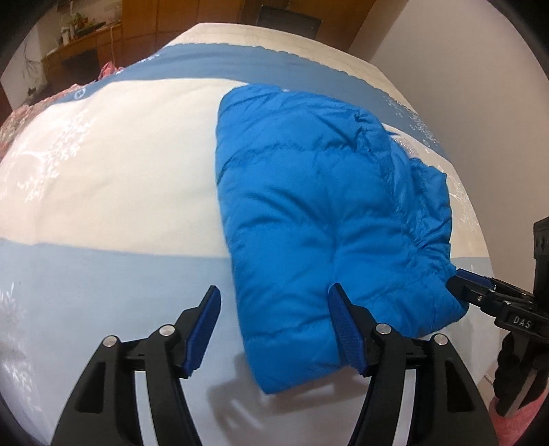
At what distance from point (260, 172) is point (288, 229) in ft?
0.17

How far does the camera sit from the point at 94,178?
184mm

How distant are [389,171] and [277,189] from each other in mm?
112

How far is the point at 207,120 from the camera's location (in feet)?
0.84

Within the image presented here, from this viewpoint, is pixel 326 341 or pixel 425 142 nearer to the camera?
pixel 326 341

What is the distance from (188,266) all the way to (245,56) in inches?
20.49

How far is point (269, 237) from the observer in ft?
0.47

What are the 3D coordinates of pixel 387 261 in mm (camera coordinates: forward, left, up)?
(137, -84, -22)

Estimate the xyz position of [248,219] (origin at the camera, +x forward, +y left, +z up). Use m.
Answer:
(0.150, 0.017, 0.009)

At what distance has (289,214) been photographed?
147 mm

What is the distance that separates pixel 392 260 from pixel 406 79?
5.502ft

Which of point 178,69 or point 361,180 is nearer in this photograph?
point 361,180

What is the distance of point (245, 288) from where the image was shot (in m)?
0.14

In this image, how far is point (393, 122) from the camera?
0.45 meters

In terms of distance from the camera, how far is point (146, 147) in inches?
8.51

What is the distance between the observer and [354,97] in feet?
1.42

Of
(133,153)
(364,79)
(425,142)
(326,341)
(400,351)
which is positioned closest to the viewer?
(400,351)

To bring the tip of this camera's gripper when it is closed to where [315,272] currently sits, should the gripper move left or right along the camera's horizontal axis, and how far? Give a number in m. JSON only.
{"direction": "right", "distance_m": 0.028}

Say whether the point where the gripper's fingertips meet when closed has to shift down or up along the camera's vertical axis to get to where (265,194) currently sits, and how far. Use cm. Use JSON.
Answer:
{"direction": "up", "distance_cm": 6.2}

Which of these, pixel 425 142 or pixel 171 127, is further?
pixel 425 142

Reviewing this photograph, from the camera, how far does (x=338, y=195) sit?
6.00 inches

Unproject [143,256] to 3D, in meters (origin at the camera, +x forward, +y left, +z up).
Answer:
(0.170, 0.120, -0.023)

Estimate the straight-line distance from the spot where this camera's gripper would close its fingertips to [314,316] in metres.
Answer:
0.03

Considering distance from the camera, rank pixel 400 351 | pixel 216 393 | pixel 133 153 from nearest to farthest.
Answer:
pixel 400 351, pixel 216 393, pixel 133 153

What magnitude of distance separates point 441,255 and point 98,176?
1.262ft

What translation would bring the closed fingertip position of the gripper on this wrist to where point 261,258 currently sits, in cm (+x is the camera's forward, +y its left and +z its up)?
(0.7, 0.6, 1.7)

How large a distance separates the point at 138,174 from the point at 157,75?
10.51 inches
